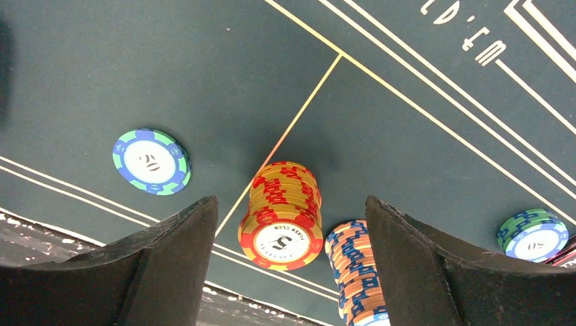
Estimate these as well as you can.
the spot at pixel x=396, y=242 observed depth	0.104 m
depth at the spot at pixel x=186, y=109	0.155 m
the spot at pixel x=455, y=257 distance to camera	0.076 m
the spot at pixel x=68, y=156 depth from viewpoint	0.168 m
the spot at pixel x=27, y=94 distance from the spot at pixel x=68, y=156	0.037 m
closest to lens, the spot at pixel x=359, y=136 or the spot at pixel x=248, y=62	The spot at pixel x=248, y=62
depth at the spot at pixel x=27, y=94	0.149 m
